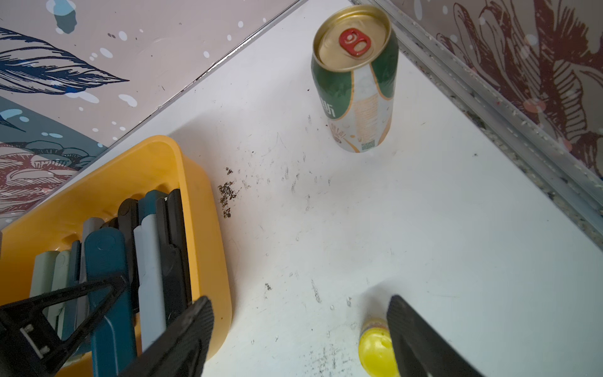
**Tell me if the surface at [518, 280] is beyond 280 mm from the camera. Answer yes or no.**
no

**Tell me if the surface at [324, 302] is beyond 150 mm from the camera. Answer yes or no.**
yes

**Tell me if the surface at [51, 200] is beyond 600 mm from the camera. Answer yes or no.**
no

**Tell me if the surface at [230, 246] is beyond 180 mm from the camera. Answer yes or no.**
yes

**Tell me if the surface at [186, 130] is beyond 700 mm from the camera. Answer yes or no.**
no

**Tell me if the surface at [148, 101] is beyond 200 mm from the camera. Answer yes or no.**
yes

